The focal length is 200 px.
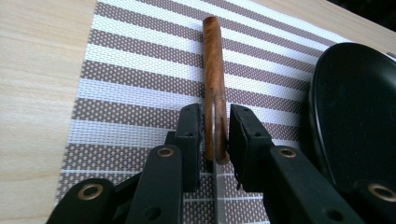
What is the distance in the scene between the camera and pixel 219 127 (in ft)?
0.315

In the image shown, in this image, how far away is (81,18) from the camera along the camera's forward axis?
117 millimetres

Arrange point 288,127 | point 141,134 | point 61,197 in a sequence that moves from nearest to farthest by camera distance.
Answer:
point 61,197 → point 141,134 → point 288,127

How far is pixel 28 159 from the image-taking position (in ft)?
0.268

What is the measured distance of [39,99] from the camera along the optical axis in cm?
9.2

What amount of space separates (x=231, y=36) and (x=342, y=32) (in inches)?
7.12

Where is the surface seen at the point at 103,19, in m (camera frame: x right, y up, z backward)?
(-0.057, 0.056, -0.122)

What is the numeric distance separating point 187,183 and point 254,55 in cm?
12.5

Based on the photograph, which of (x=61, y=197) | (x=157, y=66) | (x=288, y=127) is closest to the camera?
(x=61, y=197)

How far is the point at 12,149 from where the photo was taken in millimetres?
81

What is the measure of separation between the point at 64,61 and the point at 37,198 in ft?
0.213

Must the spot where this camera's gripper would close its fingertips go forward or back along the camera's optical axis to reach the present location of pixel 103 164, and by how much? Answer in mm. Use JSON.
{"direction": "back", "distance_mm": 22}

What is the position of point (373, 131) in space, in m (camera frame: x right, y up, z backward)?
(0.150, -0.016, -0.172)

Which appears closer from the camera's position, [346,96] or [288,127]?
[288,127]

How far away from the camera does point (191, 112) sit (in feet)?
0.294

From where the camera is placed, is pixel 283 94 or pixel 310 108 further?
pixel 283 94

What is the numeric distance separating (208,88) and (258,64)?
7.5 cm

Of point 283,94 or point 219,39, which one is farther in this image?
point 283,94

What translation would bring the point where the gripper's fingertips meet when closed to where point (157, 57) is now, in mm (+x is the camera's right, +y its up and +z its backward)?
(-35, 42, -13)

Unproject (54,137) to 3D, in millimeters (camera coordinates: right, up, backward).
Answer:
(-63, -11, -88)

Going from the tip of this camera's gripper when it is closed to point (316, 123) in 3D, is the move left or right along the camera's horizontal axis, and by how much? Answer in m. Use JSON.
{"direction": "right", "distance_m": 0.059}

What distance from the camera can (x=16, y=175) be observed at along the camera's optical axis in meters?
0.078

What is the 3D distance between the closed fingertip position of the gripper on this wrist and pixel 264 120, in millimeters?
44

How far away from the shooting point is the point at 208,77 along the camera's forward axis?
109 mm

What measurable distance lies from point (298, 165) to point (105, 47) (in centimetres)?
11.2

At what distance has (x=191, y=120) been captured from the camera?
0.275 feet
